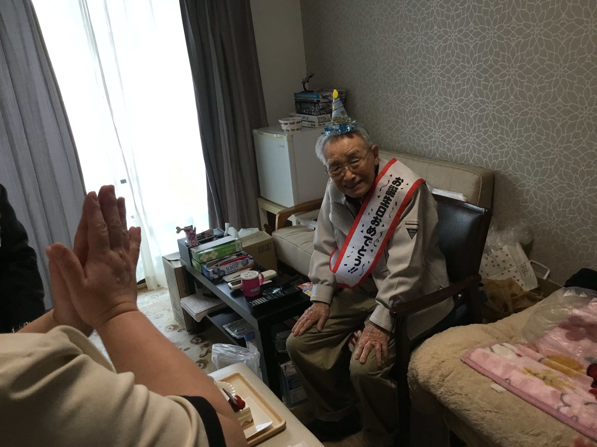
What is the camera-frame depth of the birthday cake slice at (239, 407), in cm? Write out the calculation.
Opposite edges: (223, 388), (244, 426)
True size across the line of sight ≈ 11.1 cm
Size in the image = √((244 − 223)² + (426 − 388)²) = 43 px
Focal length ≈ 530 px
Distance from the camera = focal length × true size / size in the image = 530 × 11.1 / 43 = 136.8 cm
